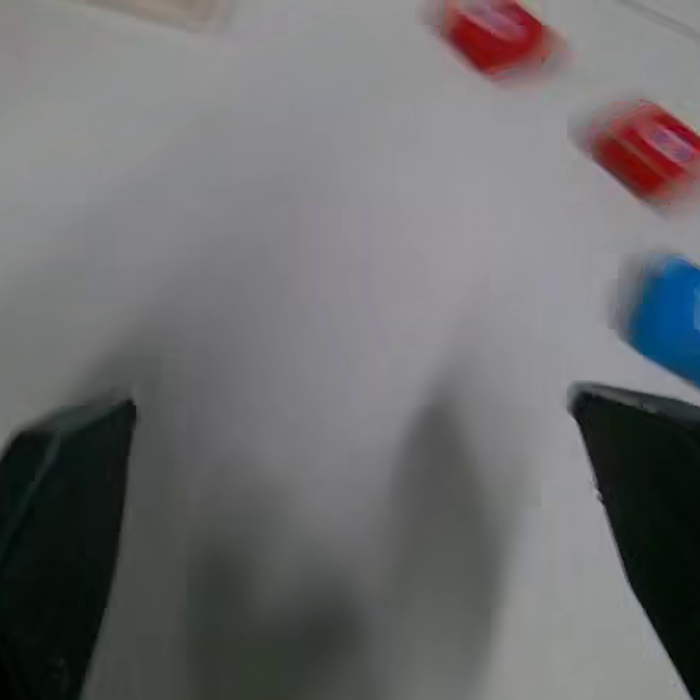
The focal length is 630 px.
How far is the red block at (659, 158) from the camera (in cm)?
20.4
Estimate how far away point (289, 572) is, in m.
0.12
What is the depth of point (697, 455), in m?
0.07
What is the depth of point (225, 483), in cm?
12.8
